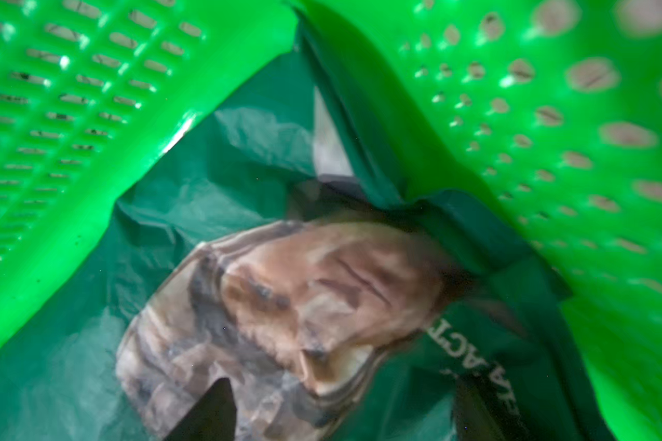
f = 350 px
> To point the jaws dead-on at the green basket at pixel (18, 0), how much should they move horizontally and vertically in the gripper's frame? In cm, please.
left: 6.4 cm / up: 9.0 cm
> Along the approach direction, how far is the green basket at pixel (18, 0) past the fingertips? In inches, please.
approximately 0.5 in
